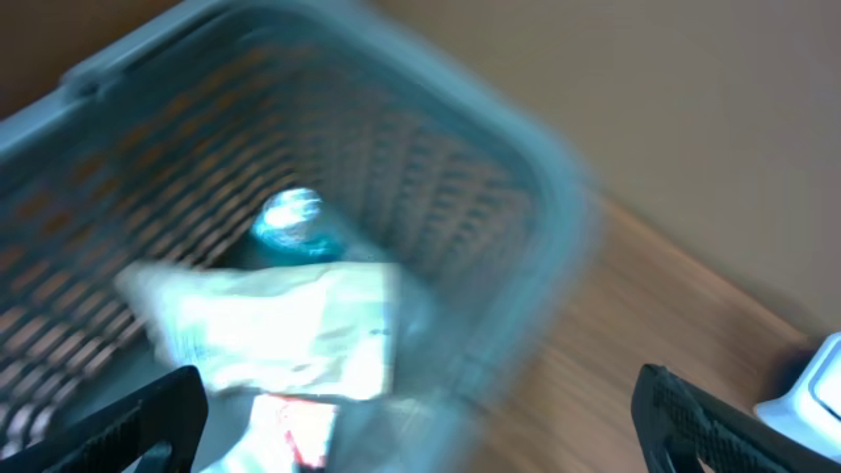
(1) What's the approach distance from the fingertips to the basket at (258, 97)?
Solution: Around 29.6 cm to go.
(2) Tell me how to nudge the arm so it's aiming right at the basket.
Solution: 13.6 cm to the left and 2.1 cm up.
